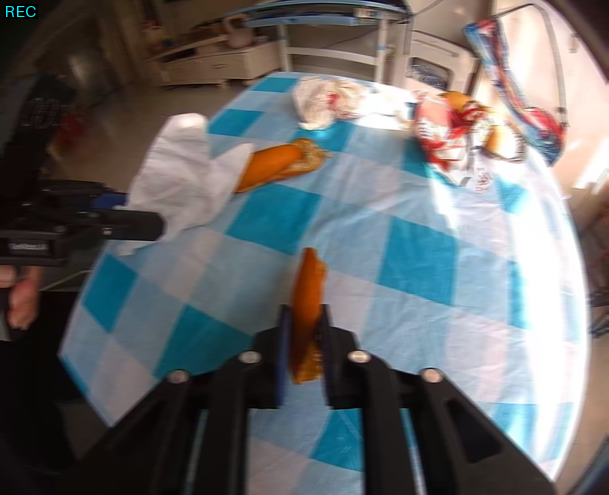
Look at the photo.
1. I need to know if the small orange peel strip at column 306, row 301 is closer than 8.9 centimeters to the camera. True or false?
False
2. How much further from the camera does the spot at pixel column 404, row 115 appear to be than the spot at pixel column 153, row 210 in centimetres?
9.5 centimeters
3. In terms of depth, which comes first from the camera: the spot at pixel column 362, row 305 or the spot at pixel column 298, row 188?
The spot at pixel column 362, row 305
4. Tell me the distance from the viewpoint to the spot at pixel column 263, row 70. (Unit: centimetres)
110.4 centimeters
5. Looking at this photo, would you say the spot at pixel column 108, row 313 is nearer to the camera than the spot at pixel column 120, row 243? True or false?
True
